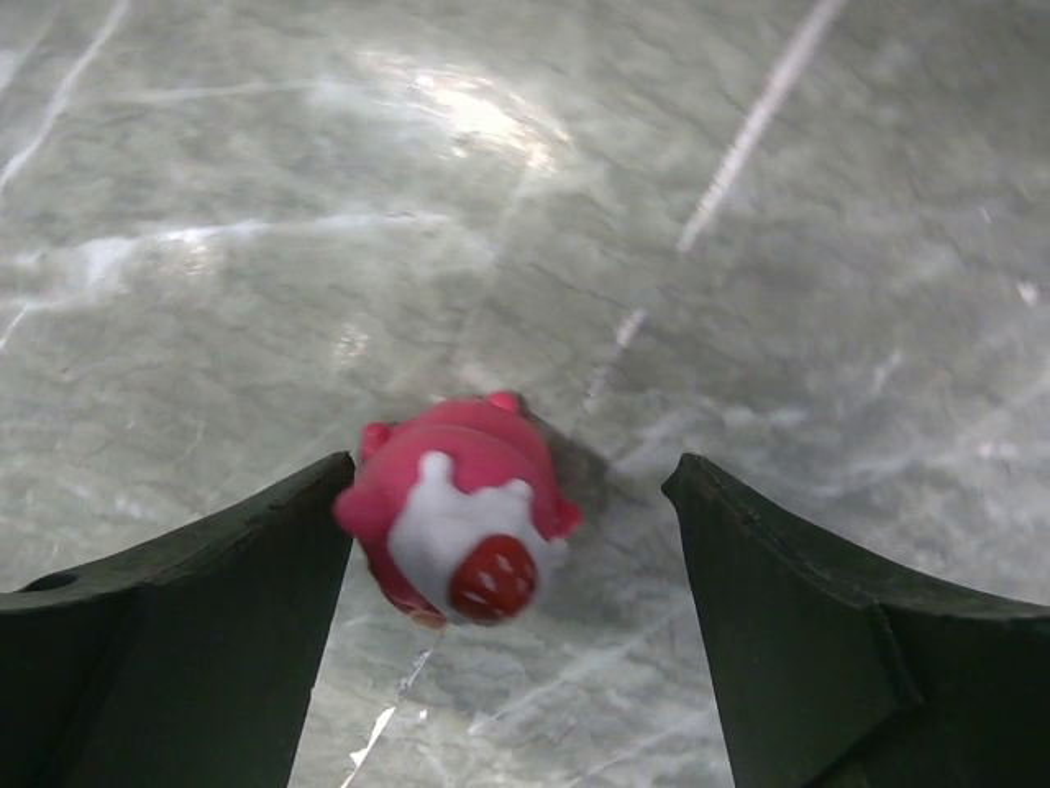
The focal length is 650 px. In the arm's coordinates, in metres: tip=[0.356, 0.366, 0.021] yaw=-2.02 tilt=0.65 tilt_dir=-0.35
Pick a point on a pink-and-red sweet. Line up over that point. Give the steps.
Pink-and-red sweet: pixel (458, 536)
Going straight down, the gripper lands at: (514, 470)
Offset right in the picture: about -0.002 m
Offset up in the picture: about 0.007 m, after correcting for the viewing angle (in raw pixels, the point is below the landing spot)
Picture right, in the arm's axes = (cos(yaw), sin(yaw)) = (cos(-2.02), sin(-2.02)) = (-0.434, -0.901)
Picture up, in the arm's axes = (-sin(yaw), cos(yaw)) = (0.901, -0.434)
Move = offset right * picture right + offset up * picture up = -0.002 * (-0.434, -0.901) + 0.007 * (0.901, -0.434) = (0.007, -0.001) m
Target = tip + move = (0.356, 0.366) + (0.007, -0.001) = (0.363, 0.365) m
Distance to move = sqrt(0.007^2 + (-0.001)^2) = 0.007 m
Lined up before moving (within 0.02 m)? 0.007 < 0.02, so yes
